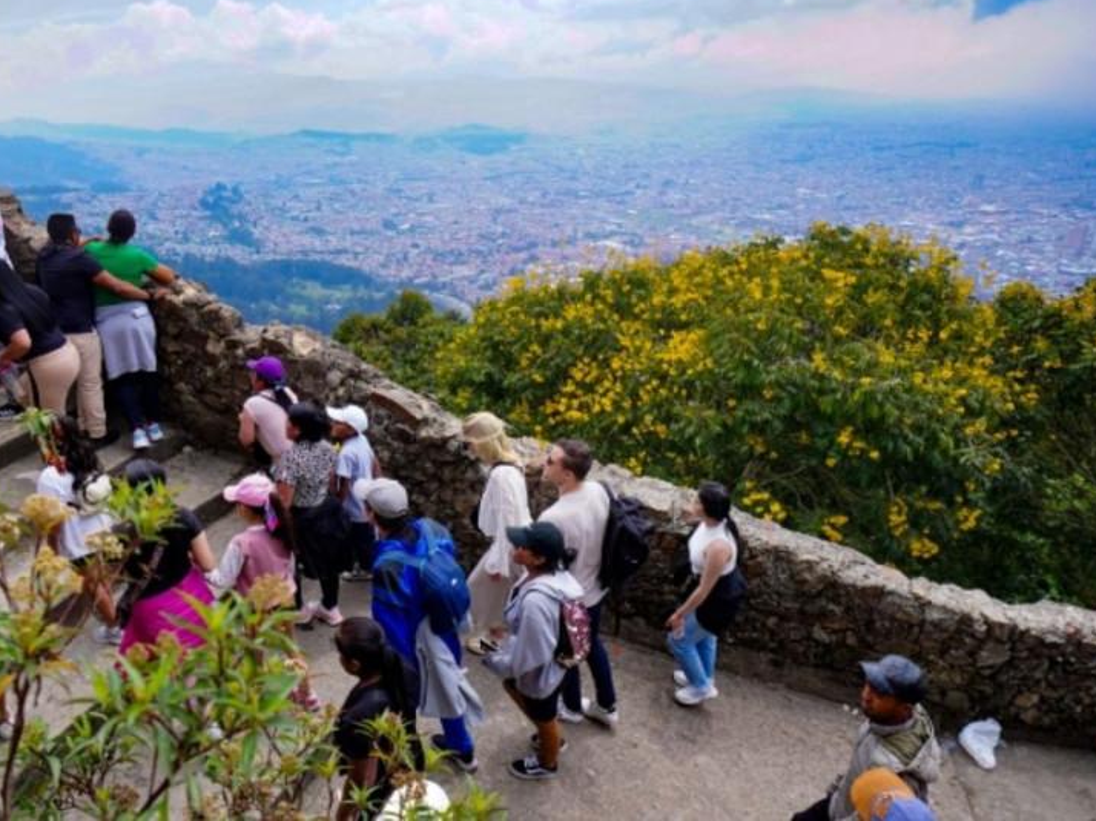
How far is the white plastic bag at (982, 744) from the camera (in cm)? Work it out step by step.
Endpoints: (985, 718), (986, 769)
True size ≈ 33.4 cm
Size in pixels = √((986 − 985)² + (769 − 718)²) = 51 px
Focal length ≈ 830 px
Distance = focal length × true size / size in pixels = 830 × 33.4 / 51 = 543.6 cm
